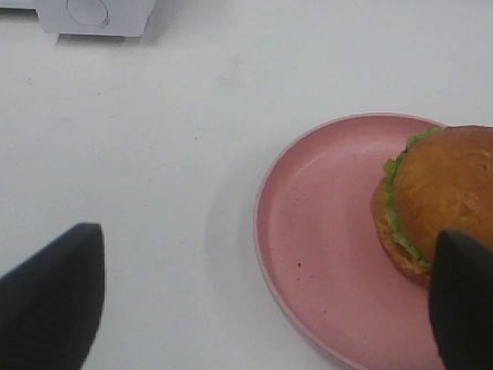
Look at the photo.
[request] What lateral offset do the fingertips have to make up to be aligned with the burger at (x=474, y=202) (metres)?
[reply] That's 0.116 metres right.
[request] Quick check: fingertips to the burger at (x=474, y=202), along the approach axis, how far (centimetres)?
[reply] Approximately 17.2 centimetres.
